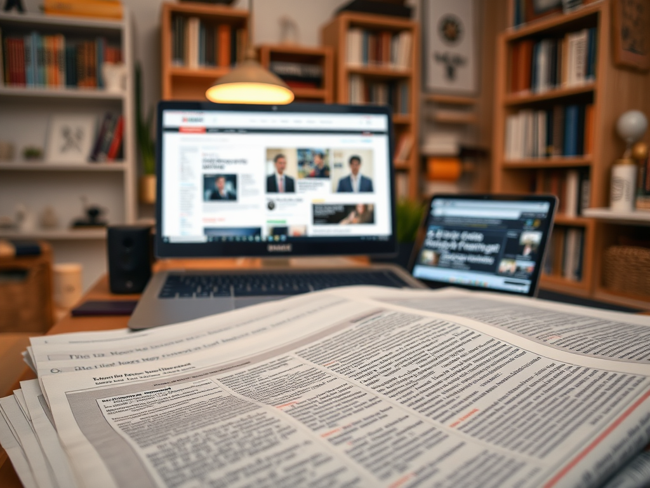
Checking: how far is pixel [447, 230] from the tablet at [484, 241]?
6.9 cm.
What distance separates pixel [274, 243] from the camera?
101.6 cm.
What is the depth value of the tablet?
94.6 cm.
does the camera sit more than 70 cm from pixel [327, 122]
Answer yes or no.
Yes.
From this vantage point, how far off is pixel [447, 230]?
99.2 cm.
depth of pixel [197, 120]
100.3 cm.
